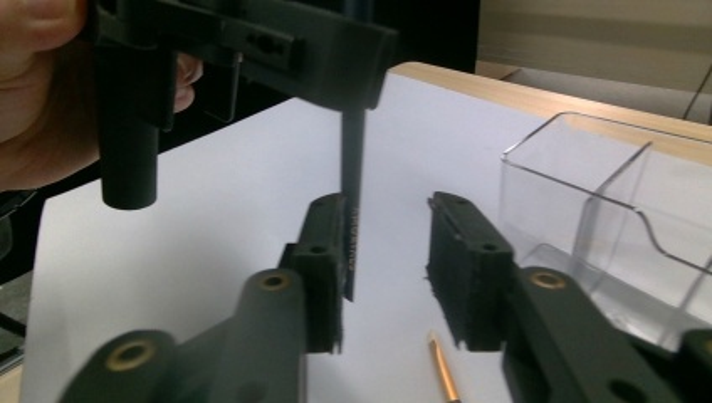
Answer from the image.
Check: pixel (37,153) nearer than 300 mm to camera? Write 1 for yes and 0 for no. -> 1
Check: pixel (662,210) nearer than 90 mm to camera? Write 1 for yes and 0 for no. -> 0
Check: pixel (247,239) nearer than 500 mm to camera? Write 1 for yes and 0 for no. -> 1
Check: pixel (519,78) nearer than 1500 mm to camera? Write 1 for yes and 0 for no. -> 0
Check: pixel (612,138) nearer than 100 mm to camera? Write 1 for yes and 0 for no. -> 0
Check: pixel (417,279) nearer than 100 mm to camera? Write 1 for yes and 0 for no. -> 0
